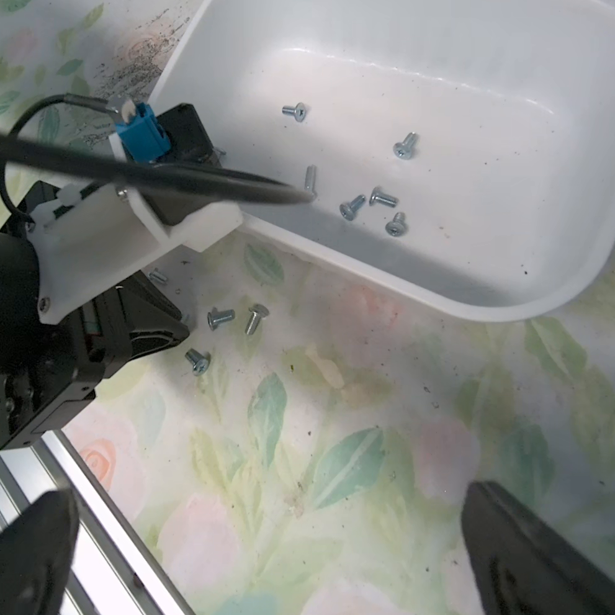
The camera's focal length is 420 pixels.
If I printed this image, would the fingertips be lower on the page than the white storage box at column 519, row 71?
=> yes
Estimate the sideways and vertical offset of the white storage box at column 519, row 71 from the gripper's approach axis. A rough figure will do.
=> 15 cm to the right; 7 cm up
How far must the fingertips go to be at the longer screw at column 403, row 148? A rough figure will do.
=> approx. 23 cm
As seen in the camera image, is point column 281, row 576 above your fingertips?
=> no
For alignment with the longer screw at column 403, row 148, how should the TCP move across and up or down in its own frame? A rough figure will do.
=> 9 cm to the right; 3 cm up
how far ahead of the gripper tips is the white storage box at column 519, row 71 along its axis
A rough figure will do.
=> approx. 21 cm
